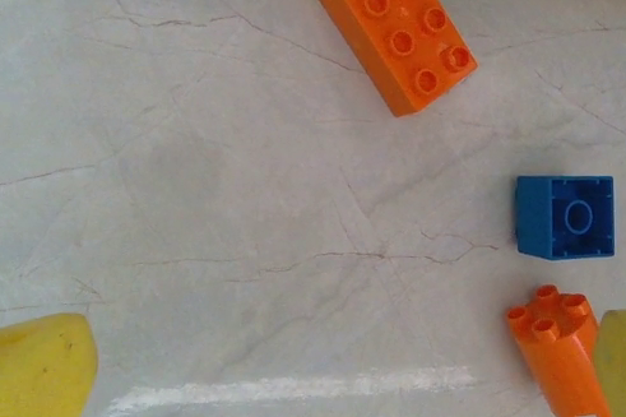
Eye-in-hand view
* **hand-cam up/down offset from the tool axis to the oblong orange studded brick located at [392, 21]:** 36 mm up
* **offset to the small orange plastic brick located at [557, 351], gripper frame:** 79 mm to the right, 74 mm down, 63 mm forward
* **L/R of the oblong orange studded brick located at [392, 21] w.r.t. gripper:** right
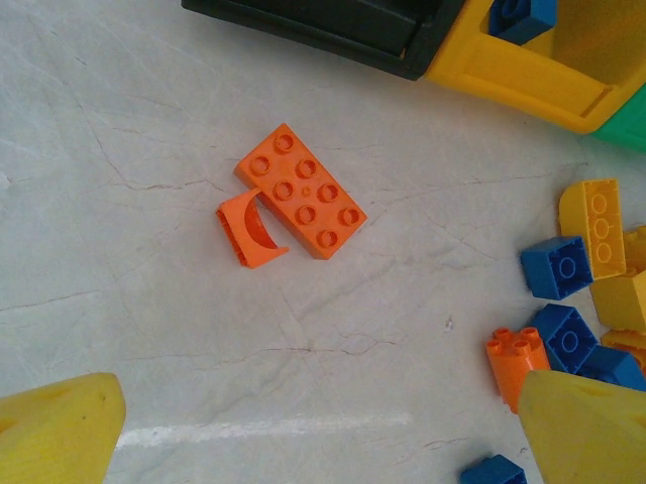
* **hand-cam up/down offset from the tool axis to the oblong orange lego located at [304, 193]:** 10 mm up
* **L/R of the orange brick located at [517, 355] w.r.t. gripper:** right
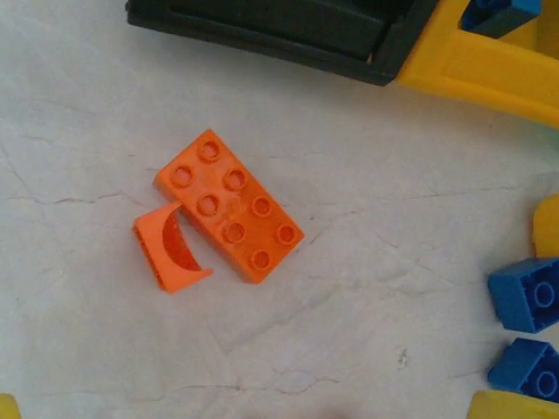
* **hand-cam up/down offset from the tool axis to the yellow bin located at [495, 70]:** 57 mm up
* **L/R of the black bin located at [268, 22] w.r.t. gripper:** right
